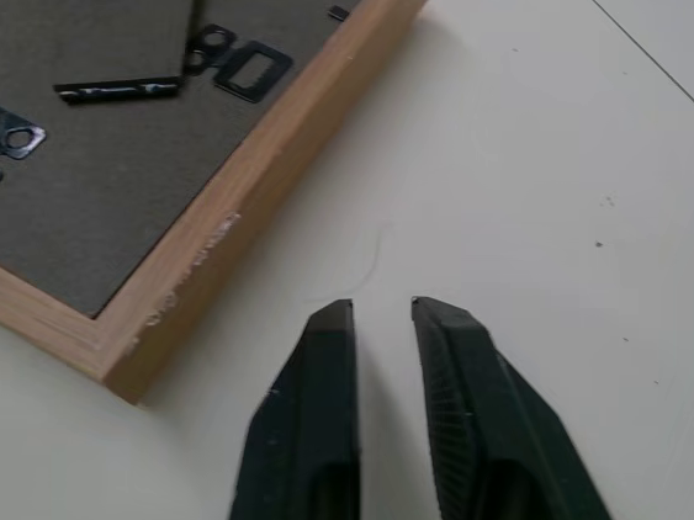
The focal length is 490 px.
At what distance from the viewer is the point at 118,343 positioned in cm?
8.3

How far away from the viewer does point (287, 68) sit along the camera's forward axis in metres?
0.13

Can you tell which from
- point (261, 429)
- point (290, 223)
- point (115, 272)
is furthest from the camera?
point (290, 223)

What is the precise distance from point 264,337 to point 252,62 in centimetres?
7.3

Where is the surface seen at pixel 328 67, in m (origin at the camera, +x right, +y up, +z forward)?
(-0.005, 0.049, 0.123)

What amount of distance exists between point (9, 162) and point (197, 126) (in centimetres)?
4.2

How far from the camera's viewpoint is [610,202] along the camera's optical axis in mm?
143

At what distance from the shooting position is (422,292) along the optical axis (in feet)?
0.40

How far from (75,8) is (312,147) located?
0.08 meters

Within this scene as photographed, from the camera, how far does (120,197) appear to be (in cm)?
10.4

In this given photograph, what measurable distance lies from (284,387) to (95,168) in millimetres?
71

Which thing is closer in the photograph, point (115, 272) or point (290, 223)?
point (115, 272)

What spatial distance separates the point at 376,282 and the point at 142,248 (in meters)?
0.06

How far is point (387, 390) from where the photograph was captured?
10.6cm

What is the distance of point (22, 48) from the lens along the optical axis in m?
0.12

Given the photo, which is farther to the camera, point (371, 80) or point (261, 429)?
point (371, 80)

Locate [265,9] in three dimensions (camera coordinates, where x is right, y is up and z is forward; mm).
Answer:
(-23, 72, 139)

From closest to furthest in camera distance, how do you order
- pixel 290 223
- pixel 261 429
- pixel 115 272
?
1. pixel 261 429
2. pixel 115 272
3. pixel 290 223

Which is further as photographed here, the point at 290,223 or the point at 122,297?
the point at 290,223

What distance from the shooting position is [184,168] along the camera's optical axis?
108 millimetres

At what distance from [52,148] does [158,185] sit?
1.10 inches

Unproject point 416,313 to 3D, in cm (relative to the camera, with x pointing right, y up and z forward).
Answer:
(1.4, -1.1, 9.7)

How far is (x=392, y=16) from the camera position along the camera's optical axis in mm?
142
